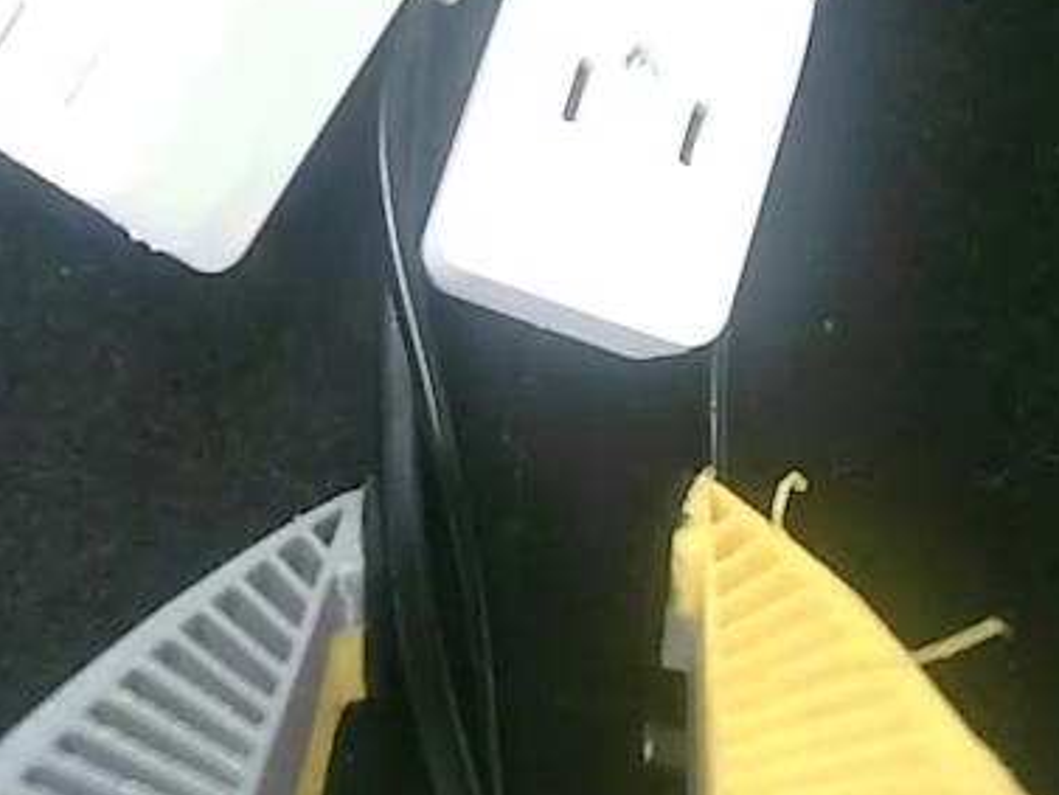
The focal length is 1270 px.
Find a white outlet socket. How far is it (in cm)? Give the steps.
Pixel: (627, 74)
Endpoints: (498, 13), (788, 110)
Apparent size = √((788 - 498)² + (110 - 13)²) = 306 px
Physical size ≈ 3.1 cm
Depth = focal length × physical size / apparent size = 1270 × 3.1 / 306 = 12.9 cm
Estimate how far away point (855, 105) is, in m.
0.151
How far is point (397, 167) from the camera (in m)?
0.135
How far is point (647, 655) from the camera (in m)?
0.144
